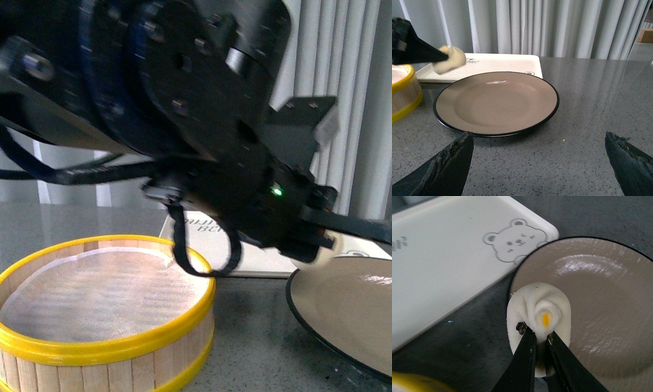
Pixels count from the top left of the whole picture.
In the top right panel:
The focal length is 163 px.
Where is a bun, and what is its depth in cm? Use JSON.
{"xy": [449, 59], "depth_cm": 28.5}
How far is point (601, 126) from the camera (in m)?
0.31
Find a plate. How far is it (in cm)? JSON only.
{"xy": [498, 102], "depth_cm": 35.0}
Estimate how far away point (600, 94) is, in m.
0.42
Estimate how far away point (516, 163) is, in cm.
23.1
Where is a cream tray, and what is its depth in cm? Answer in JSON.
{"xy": [502, 63], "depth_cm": 62.6}
